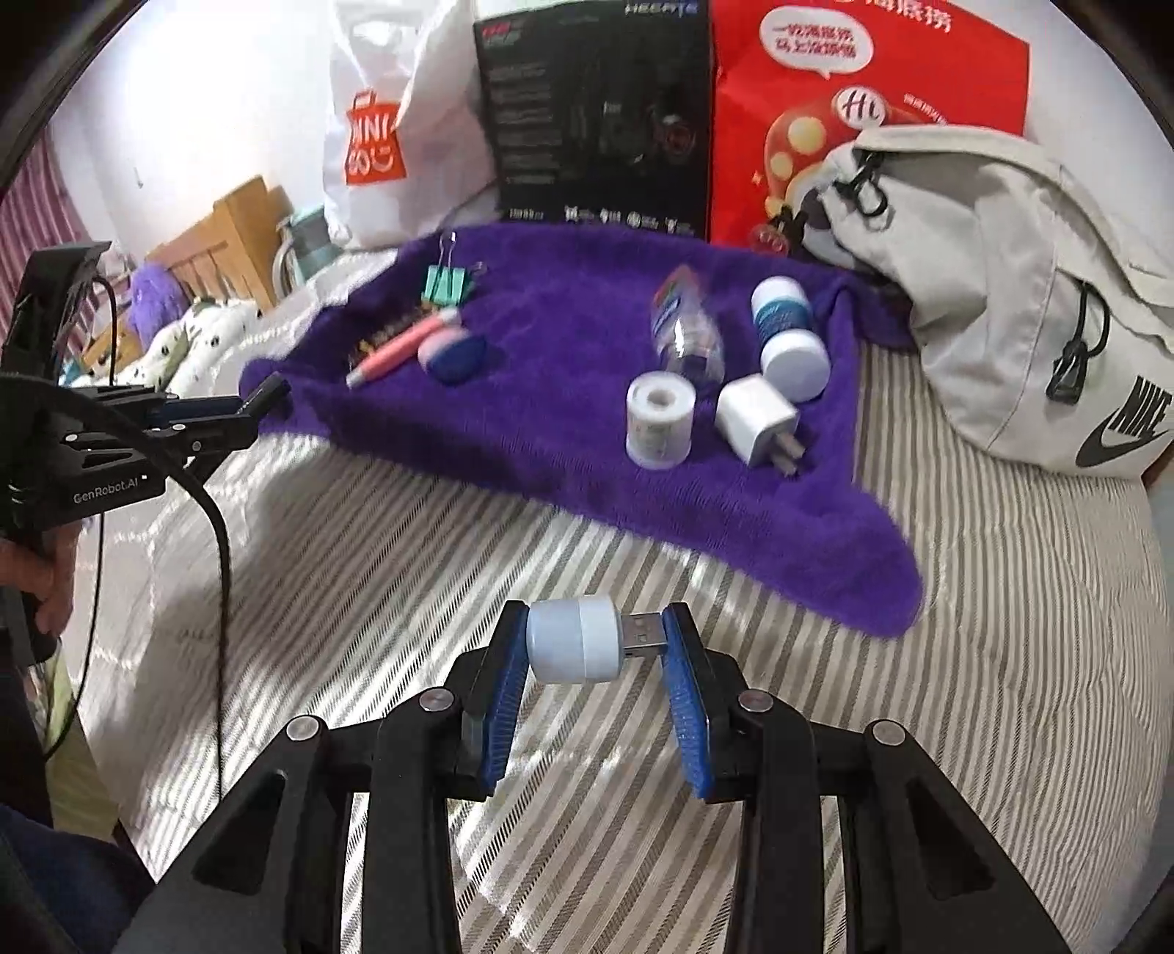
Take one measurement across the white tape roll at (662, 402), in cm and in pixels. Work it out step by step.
Physical span ~ 2.7 cm
Opposite edges: (627, 420), (692, 420)
Span in pixels = 692 - 627 = 65 px
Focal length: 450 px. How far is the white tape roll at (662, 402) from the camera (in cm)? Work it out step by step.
Depth = focal length * physical span / span in pixels = 450 * 2.7 / 65 = 18.7 cm
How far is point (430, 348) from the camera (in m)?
0.243
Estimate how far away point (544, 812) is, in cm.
12.6
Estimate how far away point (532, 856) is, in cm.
11.7
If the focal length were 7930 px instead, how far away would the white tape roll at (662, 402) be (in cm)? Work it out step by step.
Depth = focal length * physical span / span in pixels = 7930 * 2.7 / 65 = 329.4 cm
